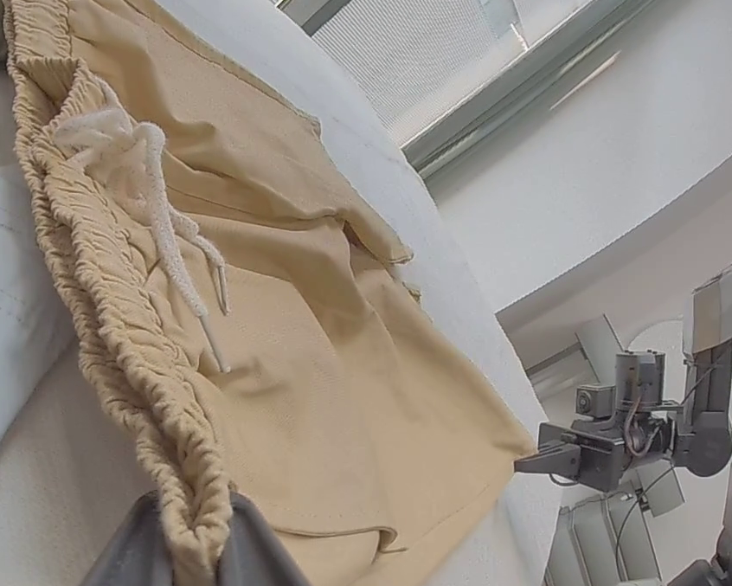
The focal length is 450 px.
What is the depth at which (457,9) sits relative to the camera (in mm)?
1642

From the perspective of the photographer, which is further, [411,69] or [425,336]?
[411,69]

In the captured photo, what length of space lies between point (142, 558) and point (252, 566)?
0.018 m

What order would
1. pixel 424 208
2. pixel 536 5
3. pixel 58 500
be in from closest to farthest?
pixel 58 500 → pixel 424 208 → pixel 536 5

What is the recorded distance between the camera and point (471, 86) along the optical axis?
2.057m

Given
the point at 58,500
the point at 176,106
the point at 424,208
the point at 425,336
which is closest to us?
the point at 58,500

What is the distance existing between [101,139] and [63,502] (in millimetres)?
115

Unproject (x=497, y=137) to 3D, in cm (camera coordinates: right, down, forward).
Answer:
(65.6, -71.4, 215.1)

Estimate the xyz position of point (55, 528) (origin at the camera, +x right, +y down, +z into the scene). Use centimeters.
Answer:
(-8.0, 7.0, 9.7)

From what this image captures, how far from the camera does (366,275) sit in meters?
0.388

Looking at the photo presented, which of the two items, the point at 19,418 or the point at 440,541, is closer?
the point at 19,418

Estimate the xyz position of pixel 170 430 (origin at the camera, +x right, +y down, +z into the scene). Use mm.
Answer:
(-37, 28, 80)

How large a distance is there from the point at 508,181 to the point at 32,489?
89.20 inches

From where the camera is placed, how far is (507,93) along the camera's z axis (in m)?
2.009

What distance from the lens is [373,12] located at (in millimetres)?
1464

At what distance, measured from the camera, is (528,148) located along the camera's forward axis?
2.115 meters

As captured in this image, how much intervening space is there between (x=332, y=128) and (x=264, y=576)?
71.5 centimetres

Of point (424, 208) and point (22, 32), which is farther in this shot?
point (424, 208)

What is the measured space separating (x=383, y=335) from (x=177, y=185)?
20.0cm

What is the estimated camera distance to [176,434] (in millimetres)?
80

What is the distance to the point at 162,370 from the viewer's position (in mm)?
89

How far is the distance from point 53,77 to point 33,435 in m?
0.124

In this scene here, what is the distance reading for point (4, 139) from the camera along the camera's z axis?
0.129 metres
